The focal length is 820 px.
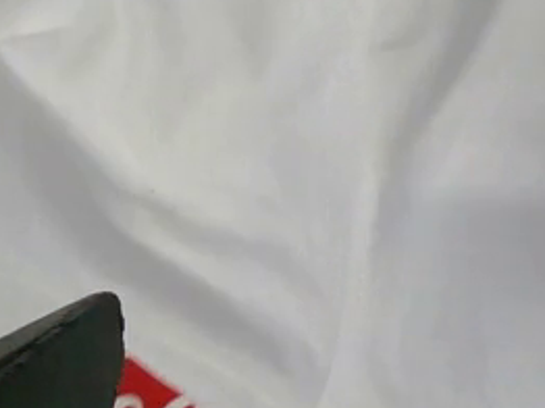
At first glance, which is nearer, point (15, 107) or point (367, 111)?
point (367, 111)

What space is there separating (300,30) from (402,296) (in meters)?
0.088

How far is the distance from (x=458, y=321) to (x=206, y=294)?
3.37 inches

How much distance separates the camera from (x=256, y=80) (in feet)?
0.850

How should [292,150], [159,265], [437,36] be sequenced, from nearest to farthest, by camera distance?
1. [437,36]
2. [292,150]
3. [159,265]

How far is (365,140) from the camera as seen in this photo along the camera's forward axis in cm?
24.9

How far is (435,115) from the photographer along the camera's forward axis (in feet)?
0.786

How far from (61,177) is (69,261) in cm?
3.0

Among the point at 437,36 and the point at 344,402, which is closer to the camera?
the point at 437,36

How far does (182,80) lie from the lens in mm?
269

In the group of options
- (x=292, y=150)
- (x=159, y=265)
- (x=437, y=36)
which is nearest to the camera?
(x=437, y=36)

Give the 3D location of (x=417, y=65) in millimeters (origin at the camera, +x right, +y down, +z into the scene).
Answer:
(43, -41, 239)

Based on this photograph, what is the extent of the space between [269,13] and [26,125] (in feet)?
0.321

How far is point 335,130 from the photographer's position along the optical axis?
252 mm

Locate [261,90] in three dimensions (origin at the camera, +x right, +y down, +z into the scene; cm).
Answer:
(-0.3, -3.5, 25.9)

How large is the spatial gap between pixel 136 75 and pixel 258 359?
0.102 metres

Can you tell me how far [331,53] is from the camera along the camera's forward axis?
24.8cm

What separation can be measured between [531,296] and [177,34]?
0.452 ft

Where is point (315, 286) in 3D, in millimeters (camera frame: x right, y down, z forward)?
(14, 27, 265)

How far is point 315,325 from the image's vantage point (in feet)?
0.878

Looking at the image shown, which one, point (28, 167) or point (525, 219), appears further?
point (28, 167)

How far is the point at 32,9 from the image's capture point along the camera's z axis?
0.285 meters

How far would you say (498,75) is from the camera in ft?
0.756
